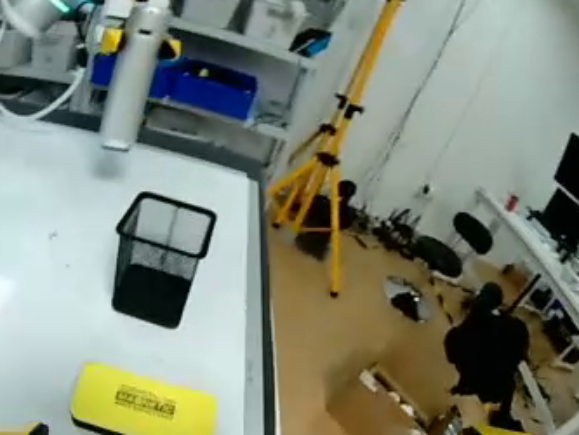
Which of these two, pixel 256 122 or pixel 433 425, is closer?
pixel 433 425

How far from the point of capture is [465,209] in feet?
9.770

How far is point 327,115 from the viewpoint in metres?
2.419

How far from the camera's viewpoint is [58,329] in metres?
0.270

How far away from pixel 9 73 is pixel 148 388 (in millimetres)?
2186

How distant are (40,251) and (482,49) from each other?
9.671 feet

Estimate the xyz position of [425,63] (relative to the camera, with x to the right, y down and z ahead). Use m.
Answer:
(0.978, -1.126, 2.352)

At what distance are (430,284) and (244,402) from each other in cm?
239.9

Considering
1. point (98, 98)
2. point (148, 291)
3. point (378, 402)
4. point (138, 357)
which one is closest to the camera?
point (138, 357)

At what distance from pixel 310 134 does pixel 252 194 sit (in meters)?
1.911

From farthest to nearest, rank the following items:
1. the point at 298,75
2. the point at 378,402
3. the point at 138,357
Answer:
the point at 298,75 → the point at 378,402 → the point at 138,357

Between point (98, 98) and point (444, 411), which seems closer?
point (444, 411)

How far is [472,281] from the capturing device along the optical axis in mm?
2706

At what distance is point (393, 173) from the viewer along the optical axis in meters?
2.763

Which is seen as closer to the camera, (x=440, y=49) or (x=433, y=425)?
(x=433, y=425)

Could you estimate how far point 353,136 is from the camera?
2594 mm

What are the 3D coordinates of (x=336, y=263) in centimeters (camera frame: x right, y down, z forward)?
(24.1, 23.2, 185.8)

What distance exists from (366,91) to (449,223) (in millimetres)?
1394

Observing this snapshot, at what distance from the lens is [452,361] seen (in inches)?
45.88

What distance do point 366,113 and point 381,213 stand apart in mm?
831

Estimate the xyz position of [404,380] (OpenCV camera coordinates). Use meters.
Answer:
(0.476, 0.634, 1.319)

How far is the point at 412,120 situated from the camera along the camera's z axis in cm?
256.0

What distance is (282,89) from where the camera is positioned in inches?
89.67
